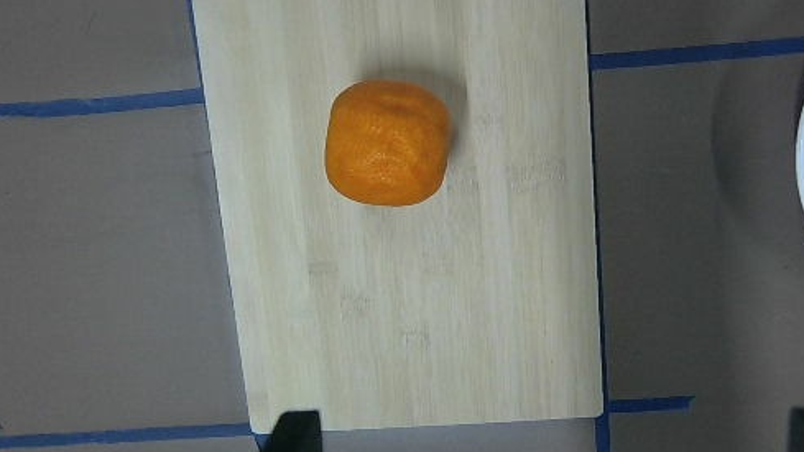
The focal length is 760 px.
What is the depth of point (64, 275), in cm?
51.3
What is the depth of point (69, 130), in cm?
49.4
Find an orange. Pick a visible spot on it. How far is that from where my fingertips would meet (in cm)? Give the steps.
Where the fingertips would meet: pixel (548, 428), depth: about 16.0 cm
Orange: pixel (390, 140), depth: about 41.9 cm
Forward = object depth - fingertip depth = 41.9 - 16.0 = 25.9 cm
Right of the fingertips: about -6.8 cm
Down from the fingertips: about -6.5 cm
Straight-line distance = sqrt(forward^2 + right^2 + down^2) = sqrt(25.9^2 + (-6.8)^2 + (-6.5)^2) = 27.6 cm
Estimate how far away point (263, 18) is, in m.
0.47
